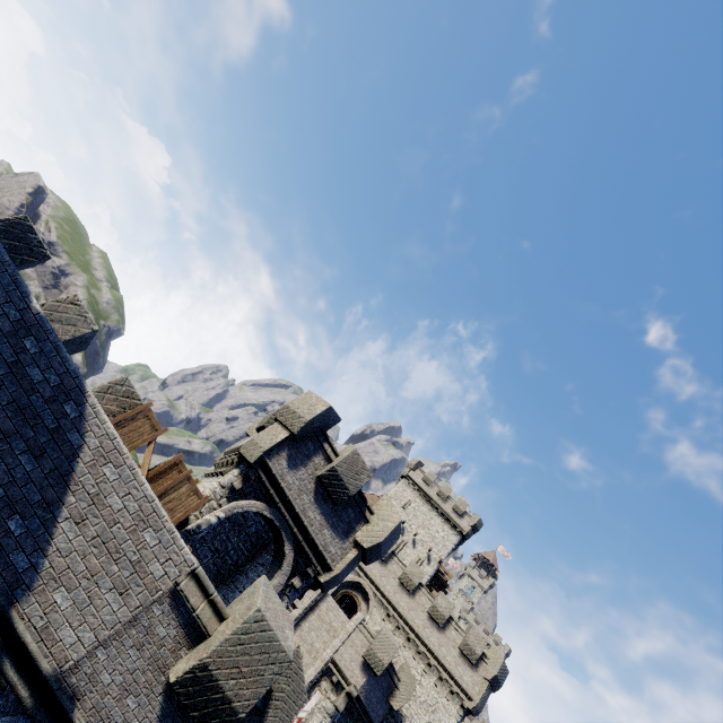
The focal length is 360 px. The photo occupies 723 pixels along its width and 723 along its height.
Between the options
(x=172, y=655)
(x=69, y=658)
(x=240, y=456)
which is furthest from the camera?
(x=240, y=456)

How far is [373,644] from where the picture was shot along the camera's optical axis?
862 inches

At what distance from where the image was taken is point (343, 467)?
13.7 m

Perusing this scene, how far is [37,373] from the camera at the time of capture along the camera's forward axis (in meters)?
7.05

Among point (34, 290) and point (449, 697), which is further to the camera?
point (34, 290)

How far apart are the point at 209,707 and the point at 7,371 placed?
7268 mm

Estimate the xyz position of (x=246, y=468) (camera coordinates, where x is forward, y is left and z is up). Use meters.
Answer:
(12.90, 4.09, -3.81)

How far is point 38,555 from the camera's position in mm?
6359

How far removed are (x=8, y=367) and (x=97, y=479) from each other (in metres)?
2.69

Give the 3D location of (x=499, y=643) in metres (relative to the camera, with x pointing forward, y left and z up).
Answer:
(77.69, -29.74, -60.57)

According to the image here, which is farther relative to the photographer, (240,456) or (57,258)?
(57,258)

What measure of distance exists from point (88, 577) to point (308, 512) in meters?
7.32

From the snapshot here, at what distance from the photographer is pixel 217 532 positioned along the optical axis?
15344 millimetres

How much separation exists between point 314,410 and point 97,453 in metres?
7.50

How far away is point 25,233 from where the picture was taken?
36.1ft

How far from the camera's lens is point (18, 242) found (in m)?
10.9

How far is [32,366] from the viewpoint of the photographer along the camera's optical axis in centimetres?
704

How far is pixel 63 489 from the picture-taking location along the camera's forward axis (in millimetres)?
6766

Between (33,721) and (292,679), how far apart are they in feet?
17.9

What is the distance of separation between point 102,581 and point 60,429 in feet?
9.64

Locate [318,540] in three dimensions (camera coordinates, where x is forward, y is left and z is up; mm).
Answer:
(12938, 1557, -6408)

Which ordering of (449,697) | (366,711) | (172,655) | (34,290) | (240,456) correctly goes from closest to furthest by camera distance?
1. (172,655)
2. (240,456)
3. (366,711)
4. (449,697)
5. (34,290)

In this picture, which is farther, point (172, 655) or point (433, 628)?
point (433, 628)
